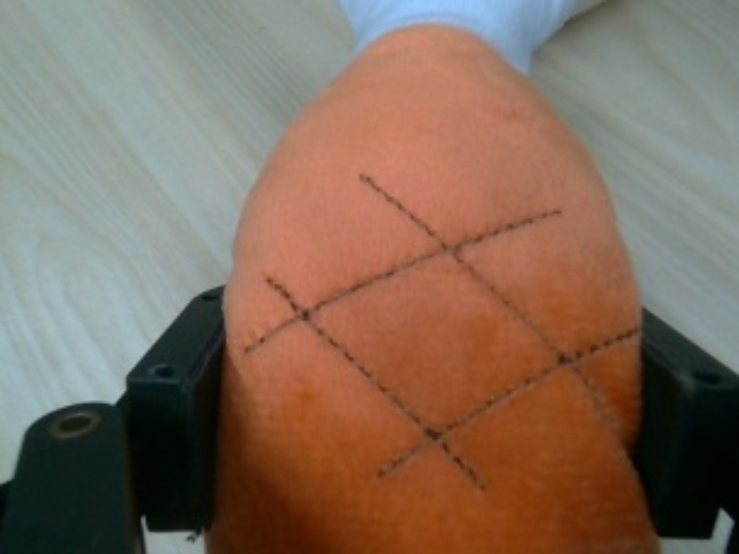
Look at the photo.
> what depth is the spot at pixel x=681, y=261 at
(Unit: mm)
Approx. 145 millimeters
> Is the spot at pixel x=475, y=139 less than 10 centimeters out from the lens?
Yep
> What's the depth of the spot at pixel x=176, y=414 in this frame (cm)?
Approx. 6.7 centimeters
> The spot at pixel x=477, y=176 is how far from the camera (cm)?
Approx. 7.4 centimeters
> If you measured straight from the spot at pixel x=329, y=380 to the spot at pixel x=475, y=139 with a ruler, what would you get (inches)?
Approx. 1.6 inches
